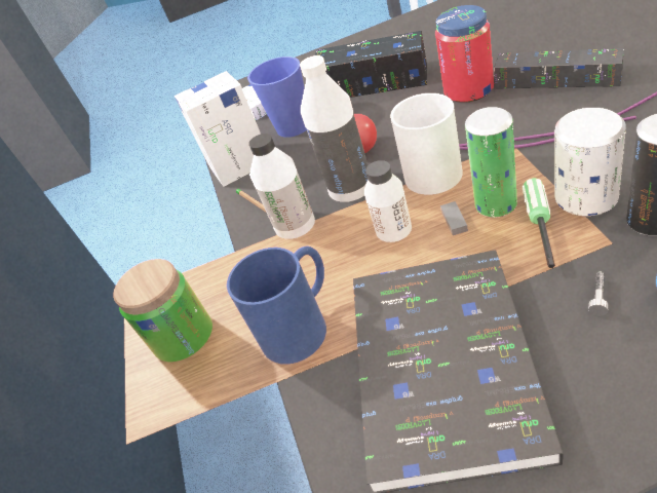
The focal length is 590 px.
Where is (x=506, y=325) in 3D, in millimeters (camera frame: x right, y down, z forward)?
(182, 80, 592)

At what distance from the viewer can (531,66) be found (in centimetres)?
89.2

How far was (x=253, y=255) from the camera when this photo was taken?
2.120 feet

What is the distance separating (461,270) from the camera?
0.66m

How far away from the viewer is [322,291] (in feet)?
2.38

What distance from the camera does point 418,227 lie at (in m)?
0.76

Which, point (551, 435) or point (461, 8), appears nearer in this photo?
point (551, 435)

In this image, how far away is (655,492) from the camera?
0.48m

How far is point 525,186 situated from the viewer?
0.73m

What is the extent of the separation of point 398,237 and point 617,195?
0.875 feet

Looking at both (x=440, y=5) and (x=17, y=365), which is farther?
(x=440, y=5)

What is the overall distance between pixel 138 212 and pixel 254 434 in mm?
1074

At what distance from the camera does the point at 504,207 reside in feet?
2.36

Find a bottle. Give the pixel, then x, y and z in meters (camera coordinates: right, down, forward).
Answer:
(333, 133), at (0.006, -0.146, 0.758)

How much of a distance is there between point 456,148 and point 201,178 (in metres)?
1.53

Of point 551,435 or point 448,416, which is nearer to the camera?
point 551,435

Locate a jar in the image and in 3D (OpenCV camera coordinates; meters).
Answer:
(163,309), at (-0.179, 0.069, 0.649)

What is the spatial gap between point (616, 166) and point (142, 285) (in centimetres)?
54.7

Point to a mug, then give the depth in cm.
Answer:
(427, 145), 74.4 cm

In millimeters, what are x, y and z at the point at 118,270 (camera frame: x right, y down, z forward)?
(-668, 77, 1906)
